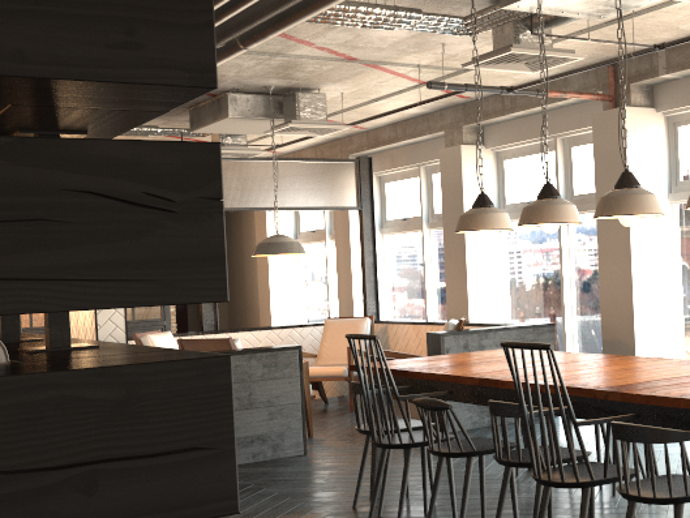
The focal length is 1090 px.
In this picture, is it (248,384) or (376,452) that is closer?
(376,452)

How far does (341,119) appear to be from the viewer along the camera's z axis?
1256 centimetres

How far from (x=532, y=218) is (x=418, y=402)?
46.1 inches

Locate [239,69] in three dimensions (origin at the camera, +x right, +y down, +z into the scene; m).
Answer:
(-0.84, -1.58, 9.50)

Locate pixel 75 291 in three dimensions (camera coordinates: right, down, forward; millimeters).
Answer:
(-435, 56, 1943)

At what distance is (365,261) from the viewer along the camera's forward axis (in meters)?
13.3

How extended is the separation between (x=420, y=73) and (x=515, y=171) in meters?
2.25

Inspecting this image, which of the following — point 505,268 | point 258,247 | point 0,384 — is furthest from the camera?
point 505,268

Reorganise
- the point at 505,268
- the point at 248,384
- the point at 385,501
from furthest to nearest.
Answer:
the point at 505,268 → the point at 248,384 → the point at 385,501

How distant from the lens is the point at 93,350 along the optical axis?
8.17 ft

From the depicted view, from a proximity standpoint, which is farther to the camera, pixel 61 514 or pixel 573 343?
pixel 573 343

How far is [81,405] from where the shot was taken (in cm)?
194

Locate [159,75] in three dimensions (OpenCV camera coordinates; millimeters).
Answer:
(-311, -321, 2015)

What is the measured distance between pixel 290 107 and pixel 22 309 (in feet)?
28.6

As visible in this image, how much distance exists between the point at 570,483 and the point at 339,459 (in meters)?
3.96

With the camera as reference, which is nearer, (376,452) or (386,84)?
(376,452)

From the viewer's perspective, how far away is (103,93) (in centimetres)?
209

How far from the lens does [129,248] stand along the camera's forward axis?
1.98m

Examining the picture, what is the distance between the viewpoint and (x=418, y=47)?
8650 mm

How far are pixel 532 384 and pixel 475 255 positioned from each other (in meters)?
6.70

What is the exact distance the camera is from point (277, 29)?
622cm

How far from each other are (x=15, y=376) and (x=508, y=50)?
5.48 metres

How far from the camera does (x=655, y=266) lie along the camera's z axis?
9151mm
